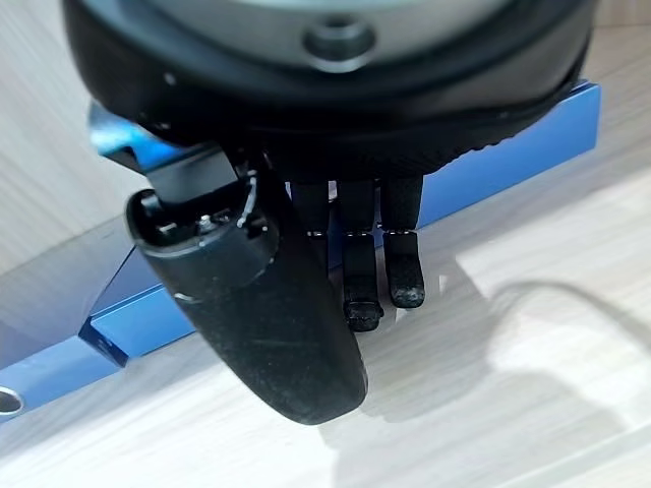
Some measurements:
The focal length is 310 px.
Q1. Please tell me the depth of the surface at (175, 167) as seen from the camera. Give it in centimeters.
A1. 6 centimeters.

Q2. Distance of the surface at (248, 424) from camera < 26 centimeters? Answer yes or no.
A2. Yes.

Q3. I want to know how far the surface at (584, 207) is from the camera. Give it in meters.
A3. 0.14 meters.

